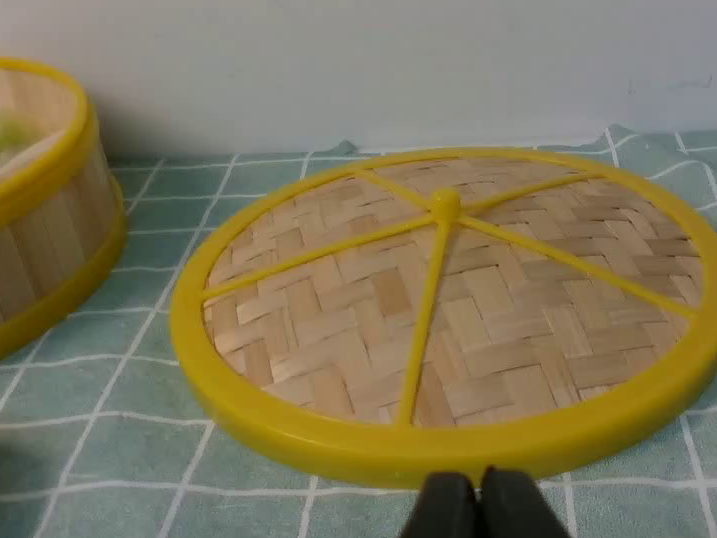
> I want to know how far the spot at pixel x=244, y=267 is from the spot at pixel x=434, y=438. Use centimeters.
About 15.2 cm apart.
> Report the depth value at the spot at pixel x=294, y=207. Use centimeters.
The spot at pixel x=294, y=207 sits about 48.4 cm away.
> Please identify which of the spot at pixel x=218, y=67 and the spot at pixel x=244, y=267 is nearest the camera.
The spot at pixel x=244, y=267.
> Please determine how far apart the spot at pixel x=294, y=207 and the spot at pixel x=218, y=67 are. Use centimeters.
The distance is about 13.9 cm.
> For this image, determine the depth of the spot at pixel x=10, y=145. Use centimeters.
I'd say 56.2 cm.
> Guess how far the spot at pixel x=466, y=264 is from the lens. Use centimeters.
Looks like 39.0 cm.
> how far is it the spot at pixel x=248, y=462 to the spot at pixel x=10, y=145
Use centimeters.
Just about 30.2 cm.
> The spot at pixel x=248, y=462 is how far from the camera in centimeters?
The camera is 35.4 cm from the spot at pixel x=248, y=462.
